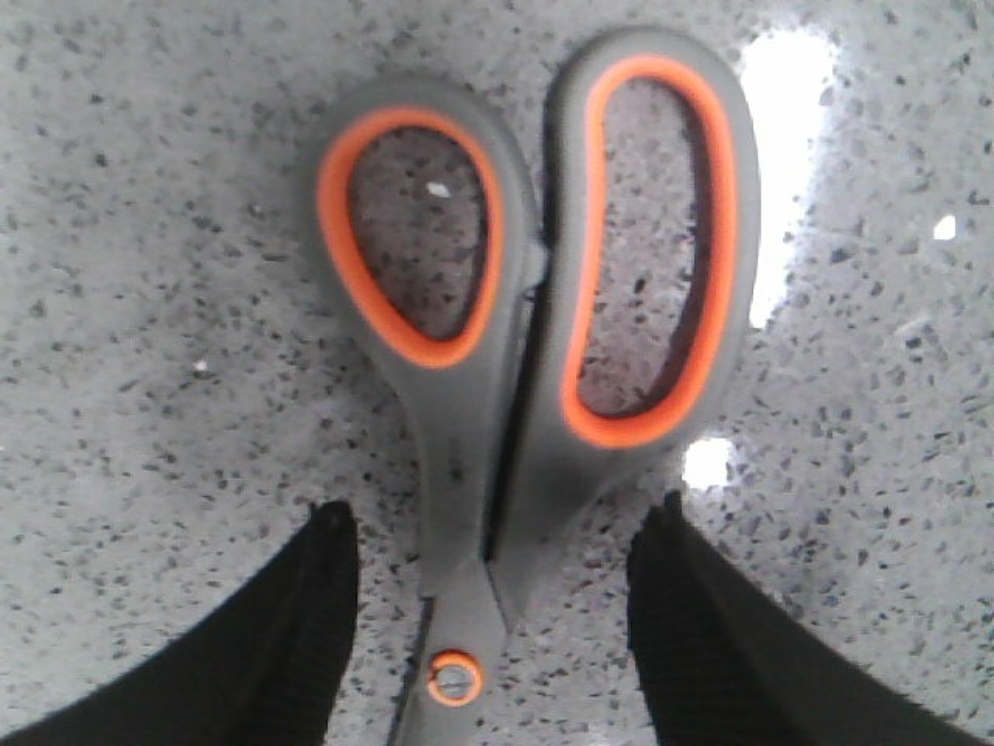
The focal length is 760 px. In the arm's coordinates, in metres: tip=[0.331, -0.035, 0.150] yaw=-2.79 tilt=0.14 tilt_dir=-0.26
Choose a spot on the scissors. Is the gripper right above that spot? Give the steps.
Scissors: at (516, 454)
Where the gripper would land: (507, 494)
Gap right in the image ≈ 0.001 m
Gap up in the image ≈ 0.007 m
Image right, in the arm's axes = (cos(yaw), sin(yaw)) = (cos(-2.79), sin(-2.79)) = (-0.939, -0.344)
Image up, in the arm's axes = (-sin(yaw), cos(yaw)) = (0.344, -0.939)
Move = gap right × image right + gap up × image up = 0.001 × (-0.939, -0.344) + 0.007 × (0.344, -0.939) = (0.001, -0.007) m
New position = tip + move = (0.331, -0.035) + (0.001, -0.007) = (0.332, -0.042) m
Distance to move = √(0.001² + (-0.007)²) = 0.007 m
Lined up (within 0.02 m)? 0.007 < 0.02, so yes
